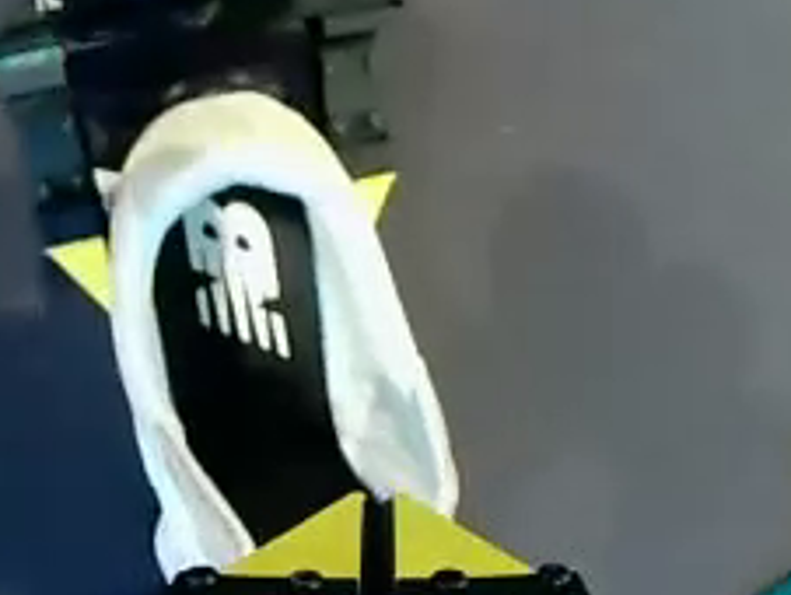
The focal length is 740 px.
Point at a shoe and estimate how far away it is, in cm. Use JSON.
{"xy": [267, 355], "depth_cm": 25.6}
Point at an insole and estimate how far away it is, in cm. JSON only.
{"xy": [236, 274], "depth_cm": 25.1}
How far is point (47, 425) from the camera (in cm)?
26.7
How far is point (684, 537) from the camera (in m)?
0.368
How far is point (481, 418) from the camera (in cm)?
32.5
